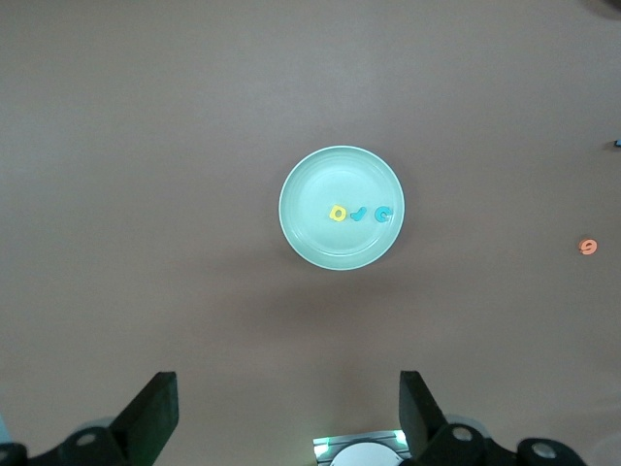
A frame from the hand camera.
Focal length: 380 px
**Question:** At what distance from the camera does the green plate at (340,175) appear?
**Answer:** 59.9 cm

**Question:** What's the distance from my viewpoint to the spot at pixel (71,25)?
**Answer:** 56.0 cm

**Question:** In three-dimensional space, how far apart are the green plate at (340,175) and the spot at pixel (348,77)?
**Answer:** 14.8 cm

**Question:** Work out how far the spot at pixel (211,220) is from the camera's viewpoint.
**Answer:** 62.2 cm

**Question:** As seen in the photo, which lies farther from the camera: the spot at pixel (49,363) or the spot at pixel (371,91)?
**Answer:** the spot at pixel (49,363)

**Question:** Give me the range from the camera to the spot at pixel (348,77).
**Answer:** 57.1 cm

**Question:** Range to the spot at pixel (455,214)?
**Answer:** 61.5 cm

